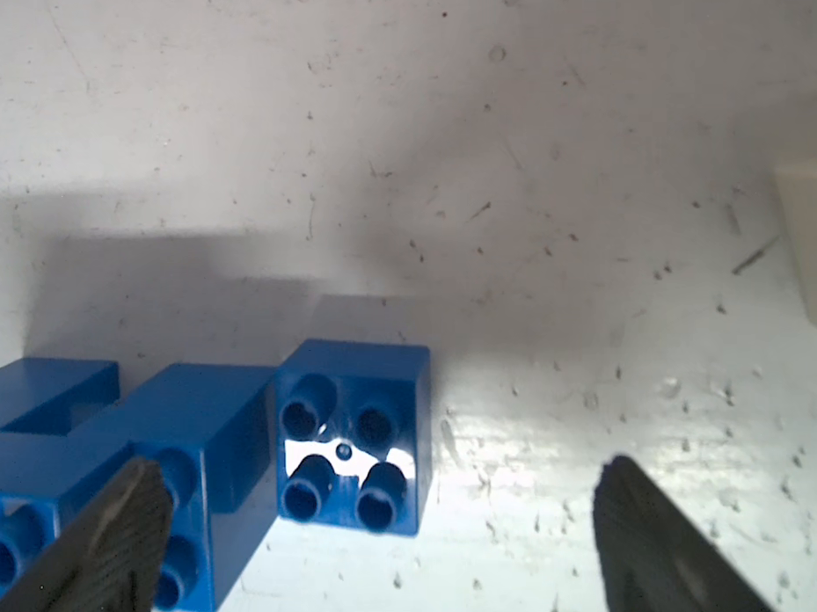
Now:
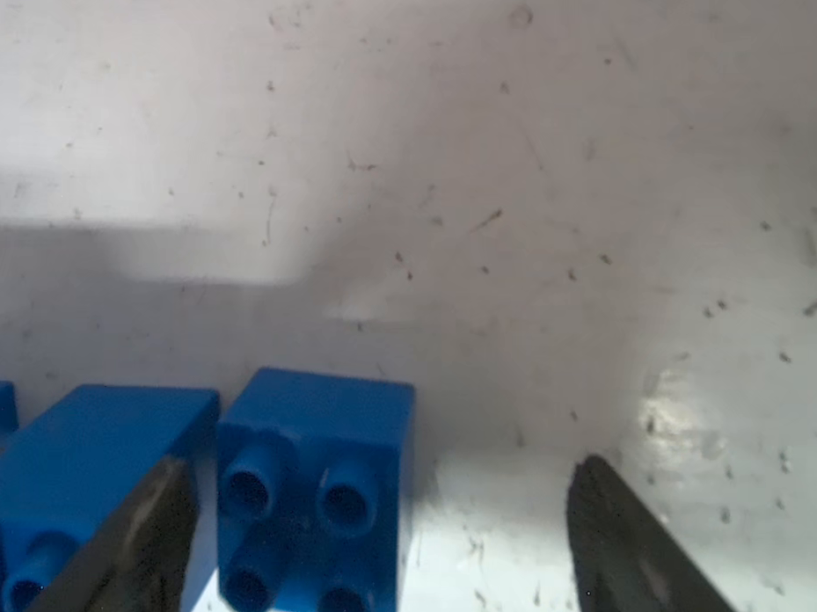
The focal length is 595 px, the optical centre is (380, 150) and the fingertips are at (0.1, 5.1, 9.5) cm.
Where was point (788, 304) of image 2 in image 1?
[720, 266]
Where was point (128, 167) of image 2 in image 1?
[202, 184]
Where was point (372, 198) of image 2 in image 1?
[390, 198]
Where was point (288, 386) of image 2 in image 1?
[328, 350]
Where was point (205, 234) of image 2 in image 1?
[261, 233]
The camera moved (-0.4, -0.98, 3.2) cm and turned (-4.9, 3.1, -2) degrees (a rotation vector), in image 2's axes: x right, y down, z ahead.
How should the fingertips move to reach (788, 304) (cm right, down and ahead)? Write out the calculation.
Match in image 1: (720, 266)
Lens distortion: small
With the camera's turn undone = (720, 266) rotated by (4.9, -3.1, 2) degrees = (671, 222)
Disparity in x = 671 − 788 = -117 px
Pixels from centre = 671 − 380 = 291 px
Depth = (focal length × move right − pixels from centre × move ahead) / disparity = (595 × (-0.4) − 291 × 3.2) / (-117) = (-238 − 931.2) / (-117) = -1169.2 / (-117) = 10.0 cm
Right of the camera ≈ 6.9 cm
Down from the camera ≈ 2.4 cm
From the fingertips = (right, down, depth) − fingertips = (6.9, 2.4, 10.0) − (0.1, 5.1, 9.5) = (6.8, -2.7, 0.5) cm
Between the fingers? no
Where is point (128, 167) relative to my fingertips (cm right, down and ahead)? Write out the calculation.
Match in image 1: (202, 184)
Lens distortion: small
With the camera's turn undone = (202, 184) rotated by (4.9, -3.1, 2) degrees = (166, 126)
Disparity in y = 126 − 167 = -41 px
Pixels from centre = 126 − 150 = -24 px
Depth = (focal length × move down − pixels from centre × move ahead) / disparity = (595 × (-0.98) − (-24) × 3.2) / (-41) = (-583.1 − (-76.8)) / (-41) = -506.3 / (-41) = 12.3 cm
Right of the camera = (x − centre x) × depth / focal length = (128 − 380) × 12.3 / 595 = -5.2 cm
Down from the camera = (y − centre y) × depth / focal length = (167 − 150) × 12.3 / 595 = 0.4 cm
From the fingertips = (right, down, depth) − fingertips = (-5.2, 0.4, 12.3) − (0.1, 5.1, 9.5) = (-5.3, -4.7, 2.8) cm
Between the fingers? no
